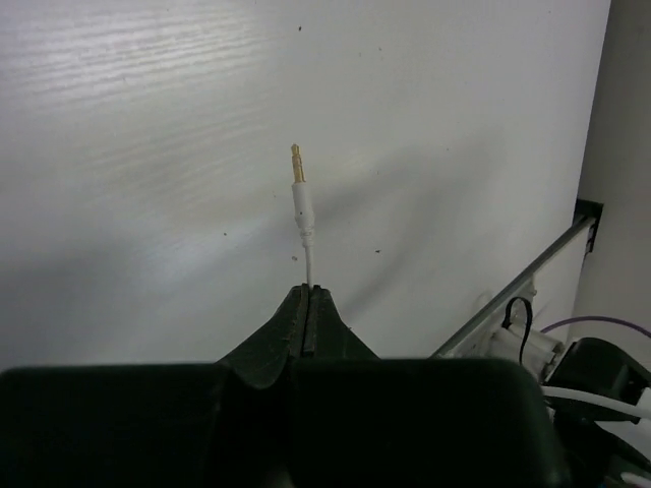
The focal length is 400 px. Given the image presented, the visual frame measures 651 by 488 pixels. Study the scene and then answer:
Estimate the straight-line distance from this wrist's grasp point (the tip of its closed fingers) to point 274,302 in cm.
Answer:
13.6

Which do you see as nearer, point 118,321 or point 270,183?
point 118,321

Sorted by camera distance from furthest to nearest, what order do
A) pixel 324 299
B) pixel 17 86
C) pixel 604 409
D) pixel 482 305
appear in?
pixel 482 305 > pixel 604 409 > pixel 17 86 > pixel 324 299

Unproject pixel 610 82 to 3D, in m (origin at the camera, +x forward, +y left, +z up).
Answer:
(0.637, -0.455, 0.261)

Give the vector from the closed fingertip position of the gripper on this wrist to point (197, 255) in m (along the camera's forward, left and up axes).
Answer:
(0.082, 0.070, 0.012)

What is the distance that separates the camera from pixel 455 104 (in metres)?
0.349

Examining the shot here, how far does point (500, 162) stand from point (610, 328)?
1.780ft

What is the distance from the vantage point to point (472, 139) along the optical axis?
0.384m

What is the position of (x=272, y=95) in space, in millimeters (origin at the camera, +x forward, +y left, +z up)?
(231, 33, 87)

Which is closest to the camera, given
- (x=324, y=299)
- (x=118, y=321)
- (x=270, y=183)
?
(x=324, y=299)

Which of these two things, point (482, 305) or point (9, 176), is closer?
point (9, 176)

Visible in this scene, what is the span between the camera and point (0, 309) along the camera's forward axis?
176mm

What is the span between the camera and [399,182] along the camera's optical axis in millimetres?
330

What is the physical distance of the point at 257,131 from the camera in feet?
0.760

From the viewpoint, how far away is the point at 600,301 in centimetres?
76.3

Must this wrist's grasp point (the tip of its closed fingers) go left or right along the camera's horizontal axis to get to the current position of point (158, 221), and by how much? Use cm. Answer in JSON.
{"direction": "left", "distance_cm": 8.4}

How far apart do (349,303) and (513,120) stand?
27.3 centimetres

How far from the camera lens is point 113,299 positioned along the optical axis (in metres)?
0.206

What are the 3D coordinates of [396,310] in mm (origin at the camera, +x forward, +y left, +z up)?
(385, -65, -64)

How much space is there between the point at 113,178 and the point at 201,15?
90mm

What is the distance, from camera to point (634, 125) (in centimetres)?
63.4

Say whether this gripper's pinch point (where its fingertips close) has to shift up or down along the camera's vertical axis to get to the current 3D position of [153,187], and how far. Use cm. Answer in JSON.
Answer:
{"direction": "up", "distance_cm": 4.8}

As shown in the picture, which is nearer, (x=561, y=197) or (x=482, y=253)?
(x=482, y=253)

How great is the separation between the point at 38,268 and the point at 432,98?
0.963 feet

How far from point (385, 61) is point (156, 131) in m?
0.168

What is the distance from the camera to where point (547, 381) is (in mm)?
473

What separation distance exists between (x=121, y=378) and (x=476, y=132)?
15.91 inches
